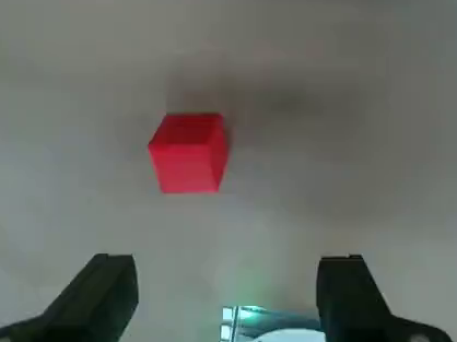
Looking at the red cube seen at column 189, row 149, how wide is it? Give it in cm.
6.4 centimetres
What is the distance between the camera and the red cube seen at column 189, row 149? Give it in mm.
322 millimetres
